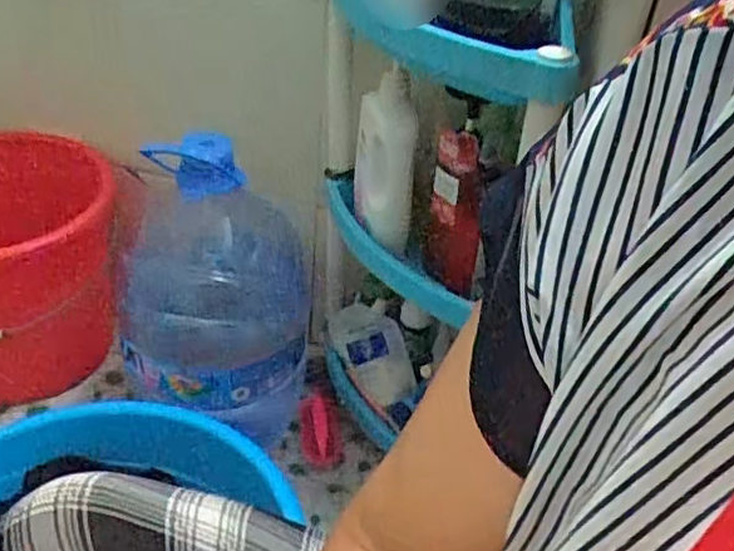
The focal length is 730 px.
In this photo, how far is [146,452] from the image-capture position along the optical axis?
0.88m

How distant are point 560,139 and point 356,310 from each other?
875 millimetres

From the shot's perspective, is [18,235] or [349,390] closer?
[18,235]

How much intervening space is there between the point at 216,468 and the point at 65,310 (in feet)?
1.04

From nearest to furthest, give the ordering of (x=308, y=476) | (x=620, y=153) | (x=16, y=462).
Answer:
(x=620, y=153) < (x=16, y=462) < (x=308, y=476)

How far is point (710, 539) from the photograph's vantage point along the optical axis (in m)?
0.18

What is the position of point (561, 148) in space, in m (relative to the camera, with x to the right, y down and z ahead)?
(0.064, -0.042, 0.237)

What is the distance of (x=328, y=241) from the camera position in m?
1.01

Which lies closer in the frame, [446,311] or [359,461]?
[446,311]

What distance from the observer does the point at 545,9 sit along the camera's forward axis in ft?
2.32

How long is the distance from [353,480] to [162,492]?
1.933 ft

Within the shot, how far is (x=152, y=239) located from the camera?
81.0 cm

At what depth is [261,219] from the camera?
2.867 feet

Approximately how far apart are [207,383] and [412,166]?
36.6cm

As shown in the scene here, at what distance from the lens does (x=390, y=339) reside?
3.531 feet

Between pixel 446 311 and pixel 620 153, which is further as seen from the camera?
pixel 446 311

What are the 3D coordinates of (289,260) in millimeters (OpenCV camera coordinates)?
(-102, -20, 961)

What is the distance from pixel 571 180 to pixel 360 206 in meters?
0.67

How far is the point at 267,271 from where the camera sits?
94.1 cm

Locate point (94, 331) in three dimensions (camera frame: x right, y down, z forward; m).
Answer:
(-0.396, 0.082, 1.071)

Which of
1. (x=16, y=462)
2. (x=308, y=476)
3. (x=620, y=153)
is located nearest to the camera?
(x=620, y=153)

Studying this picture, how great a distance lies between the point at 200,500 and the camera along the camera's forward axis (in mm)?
468

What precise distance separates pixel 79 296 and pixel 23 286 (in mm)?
70
